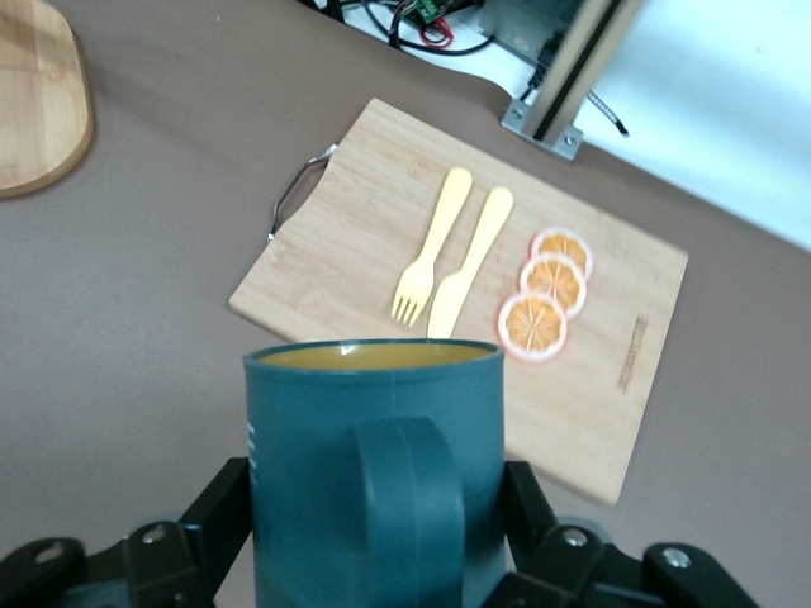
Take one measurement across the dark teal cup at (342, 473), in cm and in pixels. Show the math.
True span ≈ 6.6 cm
Endpoints: (251, 475), (502, 472)
Apparent span = sqrt((502 - 251)^2 + (475 - 472)^2) = 251 px
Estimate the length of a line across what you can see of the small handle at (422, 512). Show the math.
True span ≈ 2.0 cm
Endpoints: (366, 517), (463, 510)
Apparent span = sqrt((463 - 366)^2 + (517 - 510)^2) = 97 px
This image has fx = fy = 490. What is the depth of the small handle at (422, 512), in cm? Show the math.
Depth = focal length * true span / apparent span = 490 * 2.0 / 97 = 10.1 cm
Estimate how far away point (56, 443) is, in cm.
33.7
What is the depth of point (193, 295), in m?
0.39
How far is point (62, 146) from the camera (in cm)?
40.6
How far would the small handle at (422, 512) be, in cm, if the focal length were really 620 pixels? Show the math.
Depth = focal length * true span / apparent span = 620 * 2.0 / 97 = 12.8 cm
